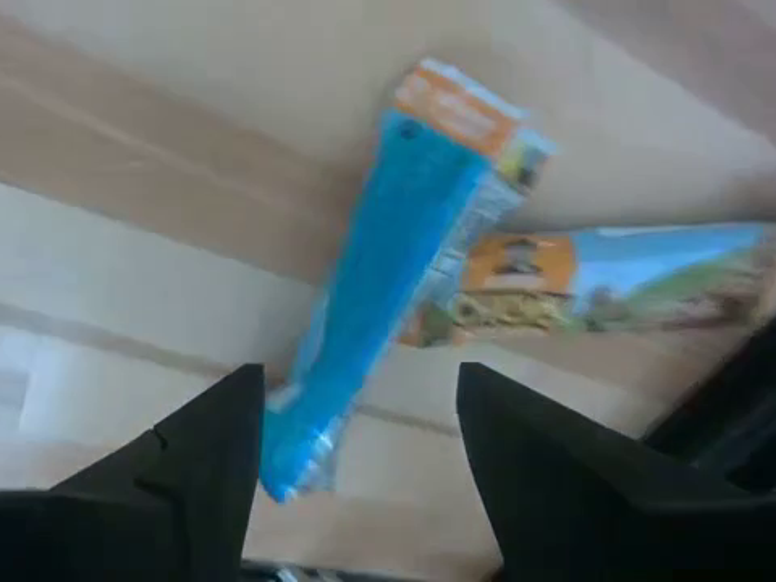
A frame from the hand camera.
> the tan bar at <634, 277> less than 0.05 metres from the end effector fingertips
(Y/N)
N
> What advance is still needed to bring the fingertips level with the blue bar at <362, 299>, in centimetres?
3 centimetres in the pointing direction.
